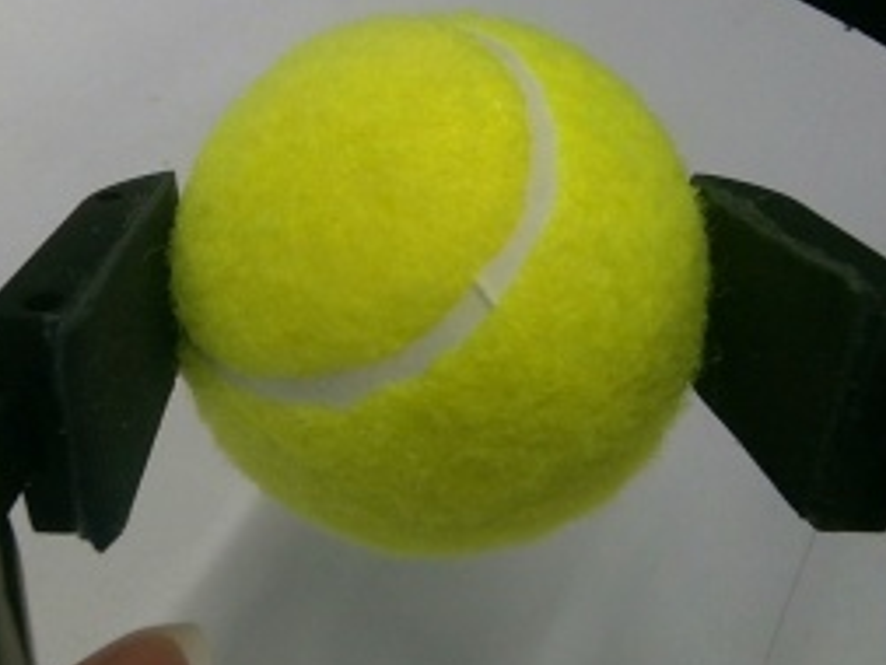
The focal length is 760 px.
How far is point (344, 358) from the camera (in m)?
0.065
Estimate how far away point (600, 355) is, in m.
0.065
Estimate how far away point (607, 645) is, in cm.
16.8
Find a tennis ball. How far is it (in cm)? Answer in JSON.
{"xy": [439, 243], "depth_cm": 6.1}
